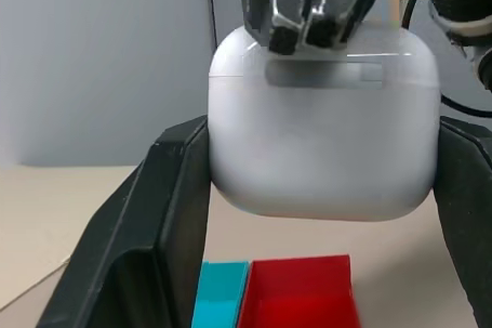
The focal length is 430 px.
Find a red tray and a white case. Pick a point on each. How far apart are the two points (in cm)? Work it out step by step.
Red tray: at (289, 312), depth ≈ 31.0 cm
White case: at (327, 134), depth ≈ 8.6 cm
Difference across the image ≈ 14.3 cm
Depth difference = 31.0 − 8.6 = 22.4 cm
Total distance = √(difference across the image² + depth difference²) = √(14.3² + 22.4²) = 26.6 cm
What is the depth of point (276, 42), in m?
0.070
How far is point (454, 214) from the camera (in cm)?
8.3
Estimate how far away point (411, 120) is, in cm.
8.6
